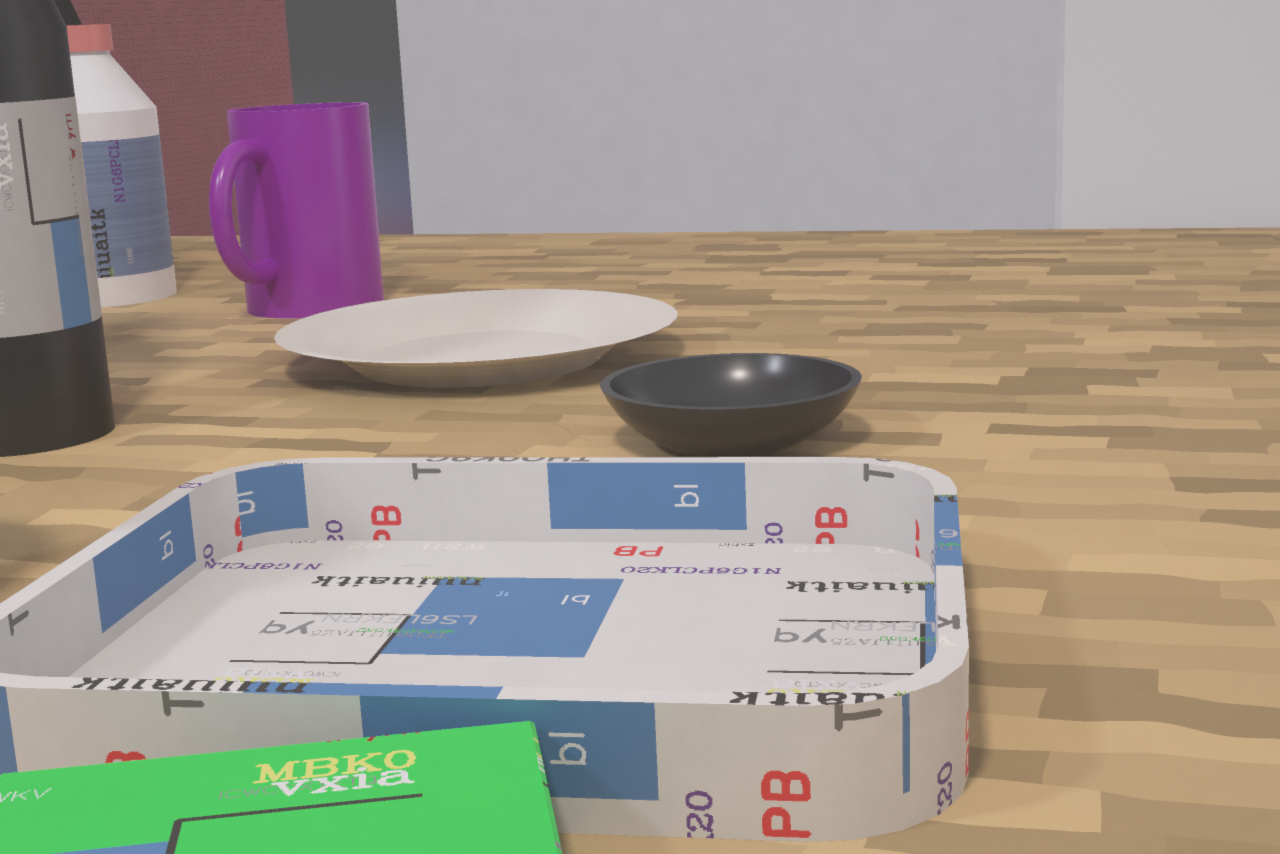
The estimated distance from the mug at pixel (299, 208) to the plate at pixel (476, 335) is 133 mm.
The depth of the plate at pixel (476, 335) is 716 mm.
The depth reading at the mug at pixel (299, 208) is 790 mm.
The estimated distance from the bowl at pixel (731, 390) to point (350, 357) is 176 mm.
